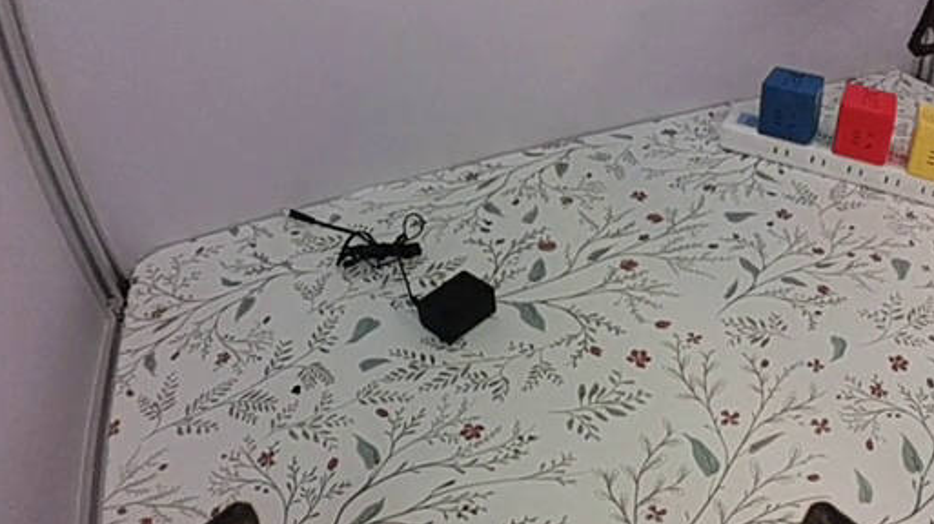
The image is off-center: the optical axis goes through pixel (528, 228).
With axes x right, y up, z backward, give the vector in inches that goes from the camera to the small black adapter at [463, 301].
-1.9, -2.1, -17.8
